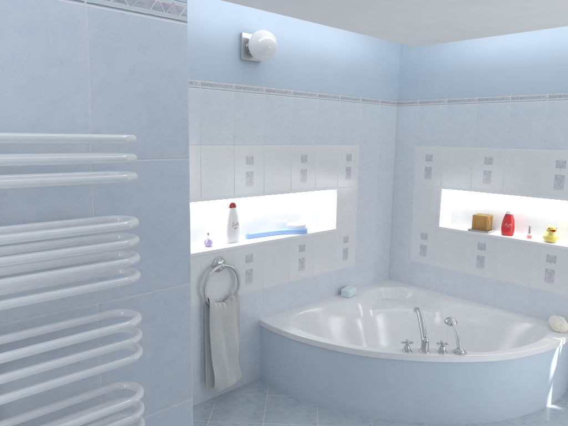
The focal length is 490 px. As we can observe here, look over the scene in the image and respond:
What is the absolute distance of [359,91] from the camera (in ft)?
12.8

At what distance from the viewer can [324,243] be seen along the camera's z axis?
3.84 metres

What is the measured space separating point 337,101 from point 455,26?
104 cm

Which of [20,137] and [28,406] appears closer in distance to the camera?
[20,137]

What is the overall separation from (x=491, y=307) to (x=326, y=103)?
202cm

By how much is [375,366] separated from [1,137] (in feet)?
8.61

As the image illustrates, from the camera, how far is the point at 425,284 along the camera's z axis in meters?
4.24

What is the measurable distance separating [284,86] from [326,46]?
523 mm

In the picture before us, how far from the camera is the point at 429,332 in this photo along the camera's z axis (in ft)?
12.8

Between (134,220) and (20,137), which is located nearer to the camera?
(20,137)

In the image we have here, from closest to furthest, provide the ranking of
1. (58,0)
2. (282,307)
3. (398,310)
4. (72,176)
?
1. (72,176)
2. (58,0)
3. (282,307)
4. (398,310)

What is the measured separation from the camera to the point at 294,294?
3.68 metres

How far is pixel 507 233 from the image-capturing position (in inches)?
147

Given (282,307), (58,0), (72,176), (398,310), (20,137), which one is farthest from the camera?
(398,310)

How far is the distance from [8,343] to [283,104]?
2619 millimetres

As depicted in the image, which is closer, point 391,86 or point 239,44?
point 239,44

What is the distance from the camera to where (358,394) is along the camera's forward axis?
3.07m

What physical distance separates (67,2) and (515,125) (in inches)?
131

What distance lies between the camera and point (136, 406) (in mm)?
1145

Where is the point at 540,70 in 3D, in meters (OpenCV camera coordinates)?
(1.78, -0.99, 3.41)

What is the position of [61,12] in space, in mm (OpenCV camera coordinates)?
(-462, -416, 1020)

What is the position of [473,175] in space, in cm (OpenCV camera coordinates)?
(148, -29, 383)

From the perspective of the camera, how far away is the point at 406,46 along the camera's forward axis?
416 cm
